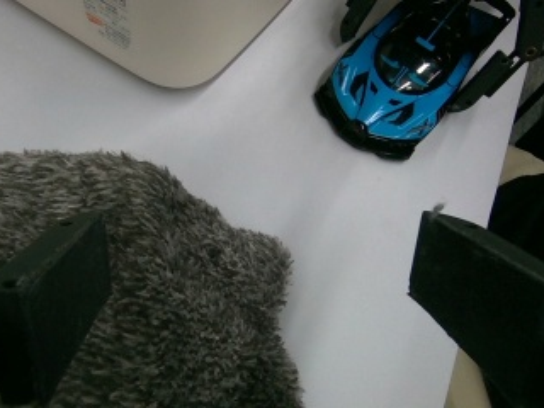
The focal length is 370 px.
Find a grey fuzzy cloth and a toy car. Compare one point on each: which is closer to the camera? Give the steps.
Grey fuzzy cloth: pixel (184, 349), depth ≈ 10.7 cm
Toy car: pixel (386, 92), depth ≈ 20.9 cm
Compare the depths: 10.7 < 20.9
Closer to the camera: grey fuzzy cloth
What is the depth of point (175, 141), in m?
0.20
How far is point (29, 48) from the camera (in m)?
0.21
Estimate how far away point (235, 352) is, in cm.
11.9
